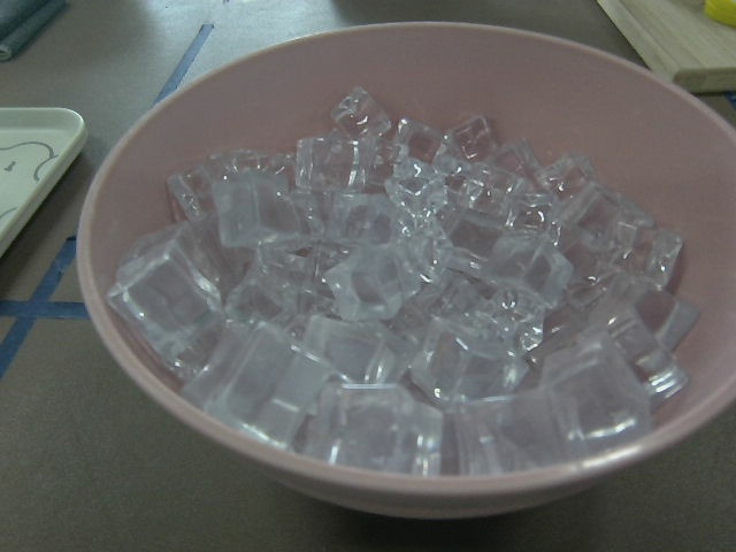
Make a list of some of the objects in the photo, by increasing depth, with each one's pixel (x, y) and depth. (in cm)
1. clear ice cube: [376, 427], 13.1 cm
2. clear ice cube: [260, 383], 13.6 cm
3. clear ice cube: [600, 405], 13.7 cm
4. clear ice cube: [165, 297], 15.1 cm
5. clear ice cube: [453, 363], 15.4 cm
6. clear ice cube: [359, 352], 15.5 cm
7. clear ice cube: [253, 209], 19.4 cm
8. pink bowl: [649, 139], 19.8 cm
9. clear ice cube: [331, 160], 21.9 cm
10. clear ice cube: [423, 142], 23.6 cm
11. clear ice cube: [358, 114], 23.6 cm
12. clear ice cube: [476, 139], 23.7 cm
13. white tray: [37, 145], 34.5 cm
14. wooden cutting board: [685, 47], 37.6 cm

